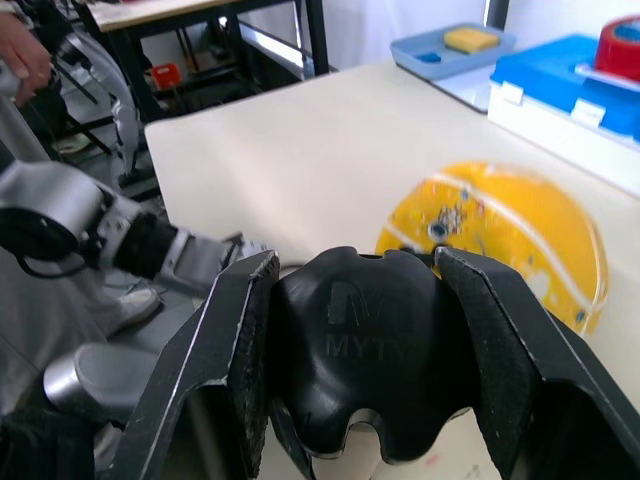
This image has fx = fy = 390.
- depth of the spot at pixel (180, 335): 6.5 centimetres
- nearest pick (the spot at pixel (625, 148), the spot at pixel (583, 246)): The spot at pixel (583, 246)
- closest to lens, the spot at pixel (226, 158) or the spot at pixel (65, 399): The spot at pixel (65, 399)
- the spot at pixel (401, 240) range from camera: 33.4 centimetres
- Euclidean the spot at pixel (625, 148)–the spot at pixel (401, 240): 33.5 centimetres
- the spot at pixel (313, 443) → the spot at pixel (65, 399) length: 48.4 centimetres
